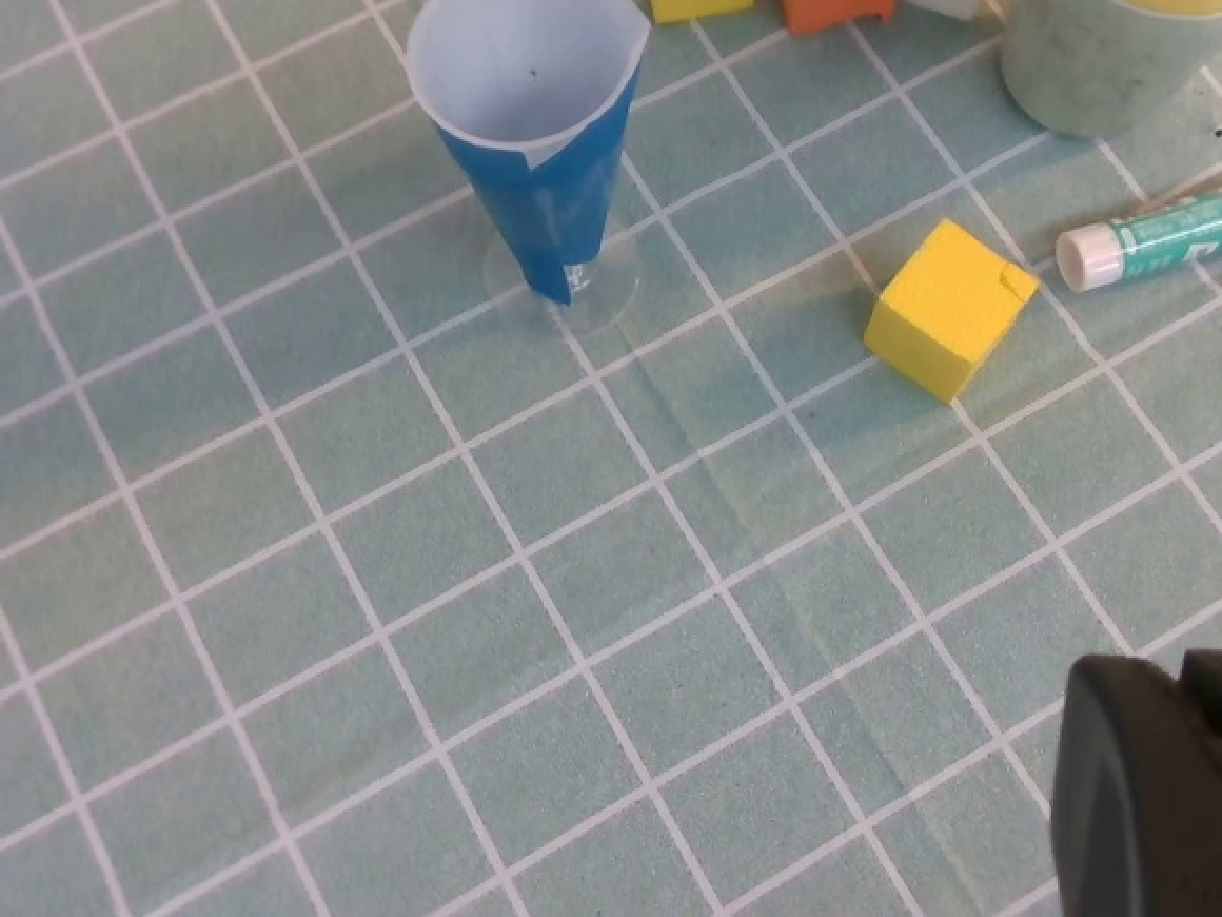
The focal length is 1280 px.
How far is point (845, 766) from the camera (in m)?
0.38
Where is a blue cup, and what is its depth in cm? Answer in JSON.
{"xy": [527, 47], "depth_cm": 33.8}
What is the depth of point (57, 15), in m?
0.47
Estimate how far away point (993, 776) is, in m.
0.37
